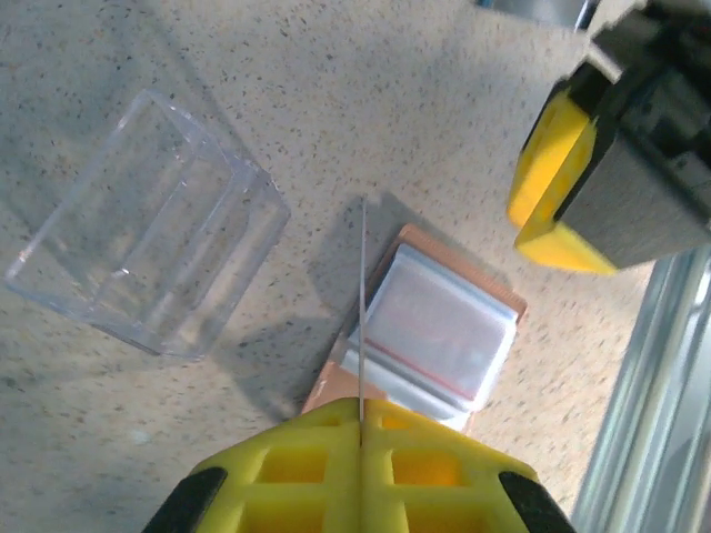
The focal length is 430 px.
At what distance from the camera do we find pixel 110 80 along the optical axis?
24.4cm

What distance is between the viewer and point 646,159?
5.64 inches

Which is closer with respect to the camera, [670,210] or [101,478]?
[670,210]

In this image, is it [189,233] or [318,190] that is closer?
[189,233]

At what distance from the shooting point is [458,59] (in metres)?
0.303

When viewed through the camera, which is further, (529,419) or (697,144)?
(529,419)

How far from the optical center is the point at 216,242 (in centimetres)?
25.2

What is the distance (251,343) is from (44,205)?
134mm

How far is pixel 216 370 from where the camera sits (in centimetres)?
24.7

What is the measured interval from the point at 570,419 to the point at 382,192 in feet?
0.681

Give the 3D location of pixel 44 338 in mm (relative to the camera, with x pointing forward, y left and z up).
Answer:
(226, 164, -38)

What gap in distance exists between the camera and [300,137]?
0.270m

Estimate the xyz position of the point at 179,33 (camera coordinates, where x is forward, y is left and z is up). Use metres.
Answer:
(0.256, 0.105, 0.138)

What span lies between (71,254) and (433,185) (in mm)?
220

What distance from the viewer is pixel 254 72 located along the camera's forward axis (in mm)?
265

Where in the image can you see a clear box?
(144, 228)

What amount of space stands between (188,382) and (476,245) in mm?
200

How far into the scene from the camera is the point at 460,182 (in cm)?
29.6
